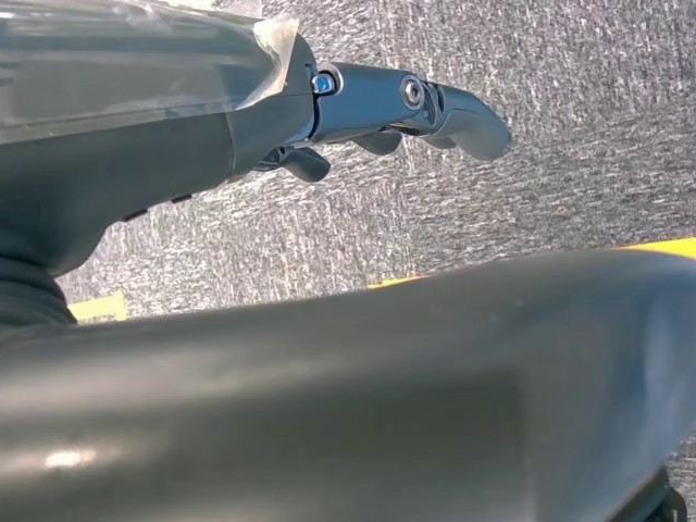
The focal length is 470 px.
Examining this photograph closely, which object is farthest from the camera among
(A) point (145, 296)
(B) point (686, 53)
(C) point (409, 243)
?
(A) point (145, 296)

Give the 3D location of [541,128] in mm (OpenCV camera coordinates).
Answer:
(229, -156, 538)

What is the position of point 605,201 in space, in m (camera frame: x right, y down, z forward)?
(0.290, -0.067, 0.506)

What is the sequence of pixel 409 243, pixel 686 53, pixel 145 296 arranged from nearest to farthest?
pixel 686 53 < pixel 409 243 < pixel 145 296

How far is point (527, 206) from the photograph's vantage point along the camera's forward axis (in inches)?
21.68

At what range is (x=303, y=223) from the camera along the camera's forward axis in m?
0.728

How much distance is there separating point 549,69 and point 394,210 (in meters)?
0.258

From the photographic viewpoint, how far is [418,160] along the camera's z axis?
2.045 feet

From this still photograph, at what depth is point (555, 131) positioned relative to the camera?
1.738 ft

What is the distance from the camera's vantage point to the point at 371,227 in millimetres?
667

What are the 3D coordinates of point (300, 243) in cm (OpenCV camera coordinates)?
(-7.1, -2.8, 73.3)

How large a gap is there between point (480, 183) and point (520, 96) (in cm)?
11.3

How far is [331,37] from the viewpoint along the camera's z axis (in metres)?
0.683

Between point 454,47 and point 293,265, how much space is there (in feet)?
1.275

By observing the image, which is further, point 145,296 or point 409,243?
point 145,296

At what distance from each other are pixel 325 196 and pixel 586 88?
373mm

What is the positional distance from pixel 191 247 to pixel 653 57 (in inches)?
29.21

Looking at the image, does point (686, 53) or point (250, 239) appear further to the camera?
point (250, 239)

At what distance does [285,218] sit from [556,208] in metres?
0.402

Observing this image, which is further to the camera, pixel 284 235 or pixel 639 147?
pixel 284 235

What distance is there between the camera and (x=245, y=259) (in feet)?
2.611

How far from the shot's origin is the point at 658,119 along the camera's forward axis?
0.474m

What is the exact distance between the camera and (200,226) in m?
0.845
